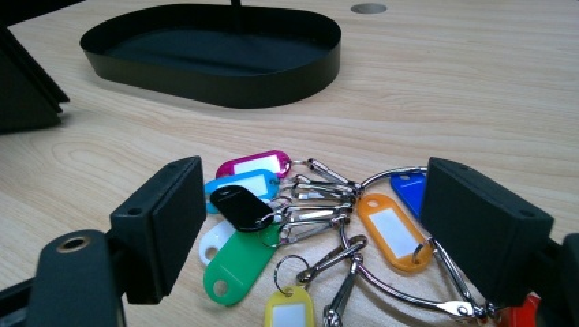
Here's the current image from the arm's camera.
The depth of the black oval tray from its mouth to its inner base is 0.028 meters.
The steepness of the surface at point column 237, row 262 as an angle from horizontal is 38 deg.
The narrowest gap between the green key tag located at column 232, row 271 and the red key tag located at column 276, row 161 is 0.040 meters.
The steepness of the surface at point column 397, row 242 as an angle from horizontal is 1 deg.
